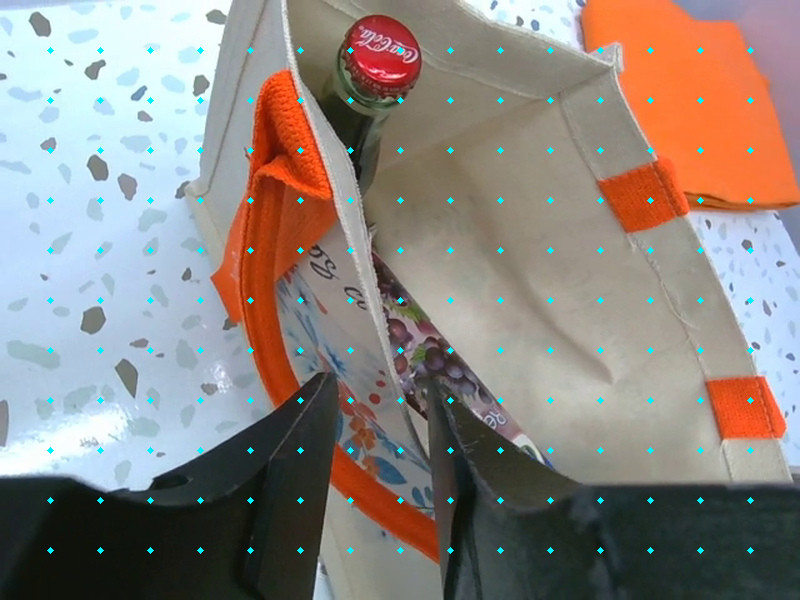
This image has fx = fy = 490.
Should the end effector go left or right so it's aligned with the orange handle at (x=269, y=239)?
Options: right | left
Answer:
left
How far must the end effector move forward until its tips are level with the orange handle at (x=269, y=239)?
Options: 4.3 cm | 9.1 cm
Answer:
4.3 cm
